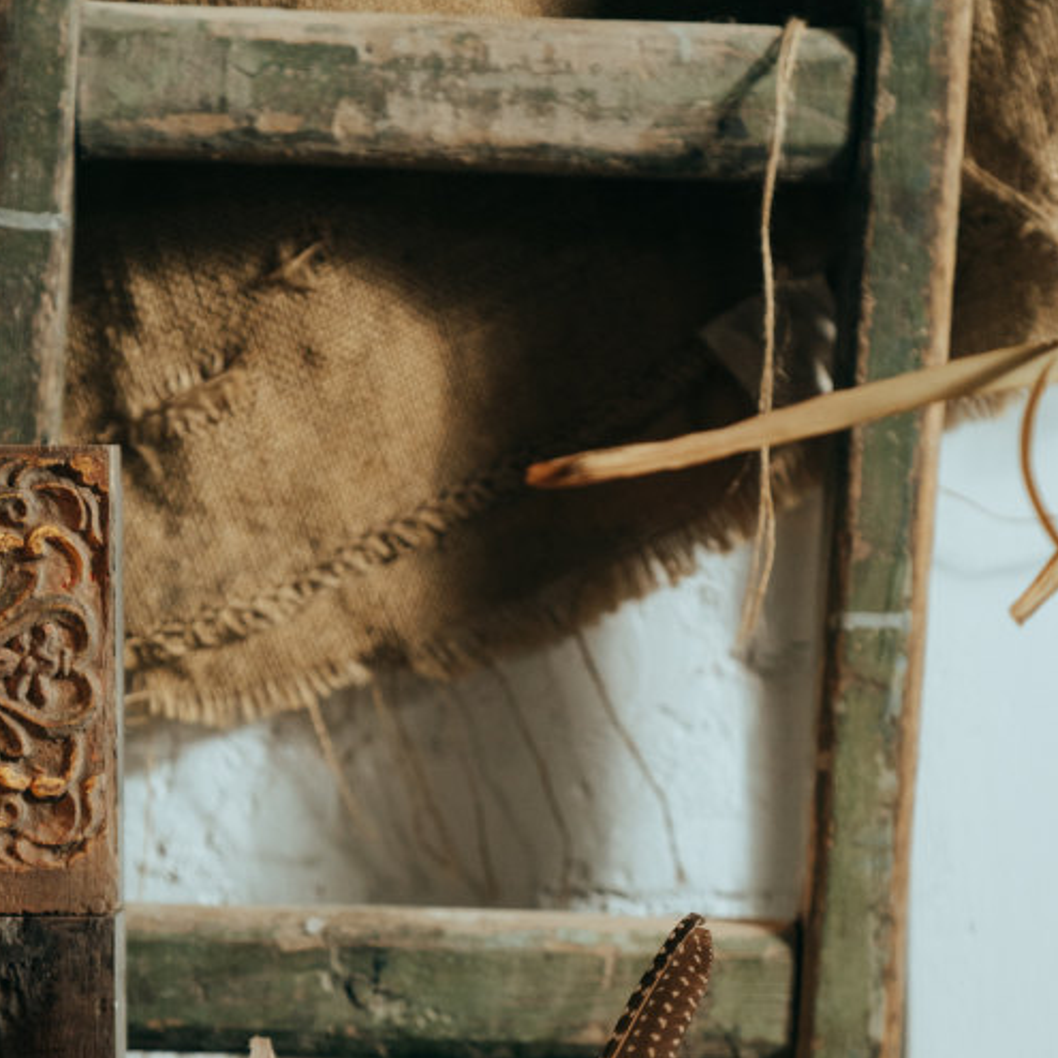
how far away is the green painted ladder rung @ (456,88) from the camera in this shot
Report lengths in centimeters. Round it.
~116 cm
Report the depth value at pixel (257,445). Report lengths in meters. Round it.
~1.22 m
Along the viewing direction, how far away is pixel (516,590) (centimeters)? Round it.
~124 cm
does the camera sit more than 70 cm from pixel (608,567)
Yes
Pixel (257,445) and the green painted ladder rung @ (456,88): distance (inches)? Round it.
~6 in
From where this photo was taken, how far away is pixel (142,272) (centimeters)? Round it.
~120 cm
